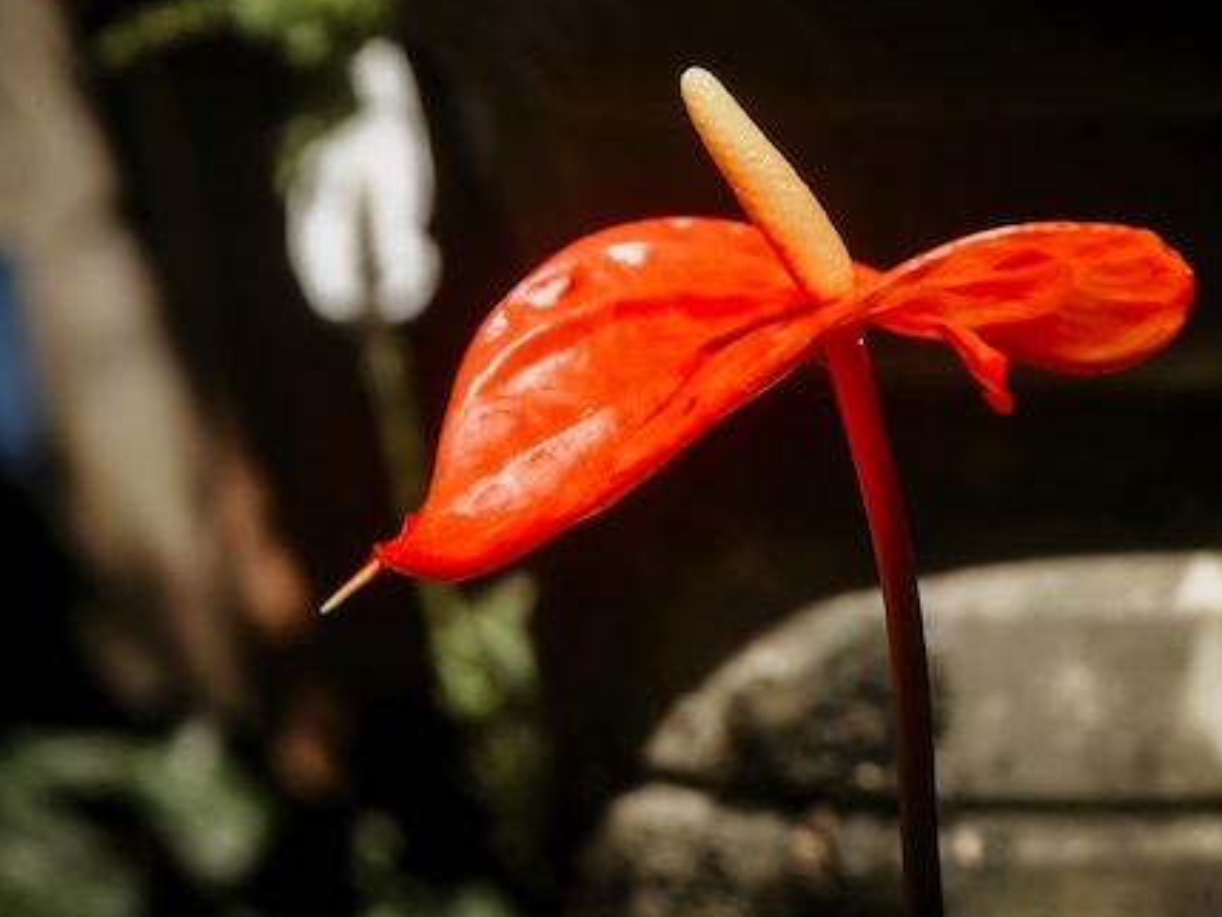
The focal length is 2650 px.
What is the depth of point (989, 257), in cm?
34.4
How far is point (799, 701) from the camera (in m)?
0.50
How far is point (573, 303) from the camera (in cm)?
37.2
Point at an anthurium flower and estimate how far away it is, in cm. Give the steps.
Pixel: (736, 337)
Endpoints: (334, 602), (1155, 234)
Span in pixels = sqrt((1155 - 334)**2 + (602 - 234)**2) = 900 px
Physical span ~ 12.0 cm
Depth = focal length * physical span / span in pixels = 2650 * 12.0 / 900 = 35.3 cm
